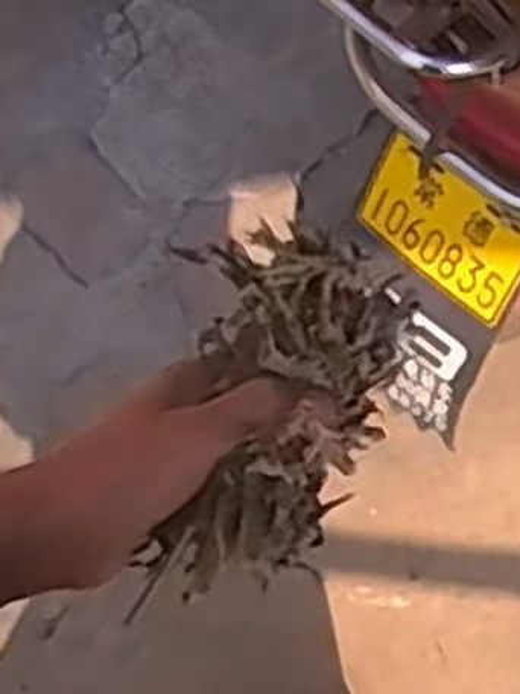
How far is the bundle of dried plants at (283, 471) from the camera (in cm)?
48.0
